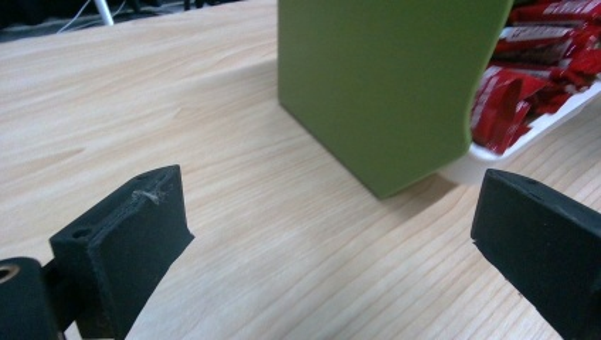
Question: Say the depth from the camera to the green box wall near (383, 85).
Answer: about 14.8 centimeters

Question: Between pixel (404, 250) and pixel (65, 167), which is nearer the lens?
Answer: pixel (404, 250)

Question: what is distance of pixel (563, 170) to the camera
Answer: about 21.6 centimeters

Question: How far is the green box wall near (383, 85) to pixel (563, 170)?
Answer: about 16.7 centimeters

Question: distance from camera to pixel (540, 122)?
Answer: about 14.5 centimeters

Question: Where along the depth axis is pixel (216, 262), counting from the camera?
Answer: about 15.8 centimeters

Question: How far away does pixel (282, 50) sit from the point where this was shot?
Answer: about 21.1 centimeters

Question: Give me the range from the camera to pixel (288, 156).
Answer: about 21.1 centimeters

